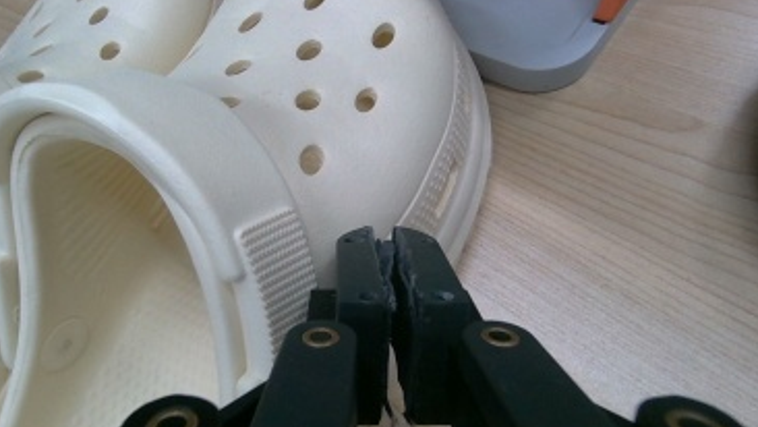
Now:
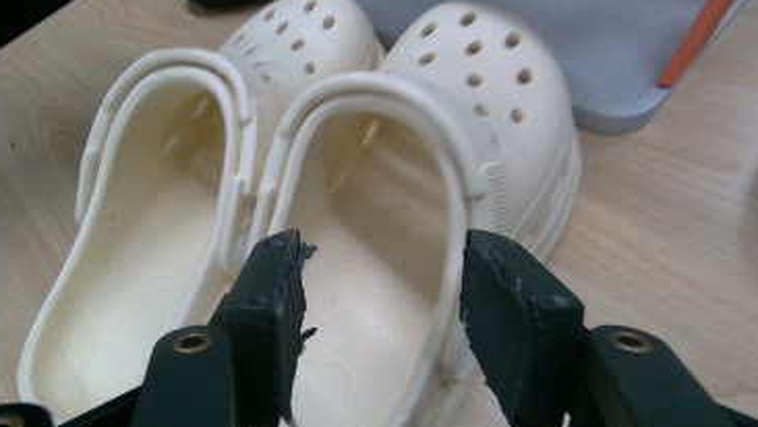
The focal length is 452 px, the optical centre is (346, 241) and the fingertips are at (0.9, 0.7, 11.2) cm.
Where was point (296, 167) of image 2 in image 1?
[26, 224]
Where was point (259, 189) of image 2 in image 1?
out of view
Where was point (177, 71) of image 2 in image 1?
out of view
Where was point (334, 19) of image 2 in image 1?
out of view
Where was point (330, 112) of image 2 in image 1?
[36, 145]
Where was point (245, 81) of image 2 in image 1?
out of view
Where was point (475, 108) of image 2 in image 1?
[296, 99]
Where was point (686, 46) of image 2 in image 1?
out of view
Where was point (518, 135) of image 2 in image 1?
[360, 135]
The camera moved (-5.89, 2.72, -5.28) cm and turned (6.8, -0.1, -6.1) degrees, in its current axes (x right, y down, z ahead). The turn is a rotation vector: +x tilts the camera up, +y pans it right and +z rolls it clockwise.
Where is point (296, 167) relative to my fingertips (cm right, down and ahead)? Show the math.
Match in image 1: (26, 224)
Lens distortion: small
With the camera's turn undone = (26, 224) rotated by (-6.8, 0.1, 6.1) degrees = (29, 244)
Shift in x = 29 - 296 = -267 px
Pixels from centre = 29 - 346 = -317 px
Depth = (focal length * move right - pixels from centre * move ahead) / shift = (452 * (-5.89) - (-317) * (-5.28)) / (-267) = (-2662.28 - 1673.76) / (-267) = -4336.04 / (-267) = 16.2 cm
Right of the camera = (x - centre x) * depth / focal length = (296 - 346) * 16.2 / 452 = -1.8 cm
Down from the camera = (y - centre y) * depth / focal length = (167 - 241) * 16.2 / 452 = -2.7 cm
From the fingertips = (right, down, depth) - fingertips = (-1.8, -2.7, 16.2) - (0.9, 0.7, 11.2) = (-2.7, -3.4, 5.0) cm
Would the fingertips close on that exact spot? no
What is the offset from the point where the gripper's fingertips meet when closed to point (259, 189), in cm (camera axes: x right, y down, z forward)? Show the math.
Match in image 1: out of view, so can't triangulate
Estimated depth ~ 16.6 cm
Right of the camera = (x - centre x) * depth / focal length = (259 - 346) * 16.6 / 452 = -3.2 cm
Down from the camera = (y - centre y) * depth / focal length = (189 - 241) * 16.6 / 452 = -1.9 cm
From the fingertips = (right, down, depth) - fingertips = (-3.2, -1.9, 16.6) - (0.9, 0.7, 11.2) = (-4.1, -2.6, 5.4) cm
Would the fingertips close on that exact spot? no
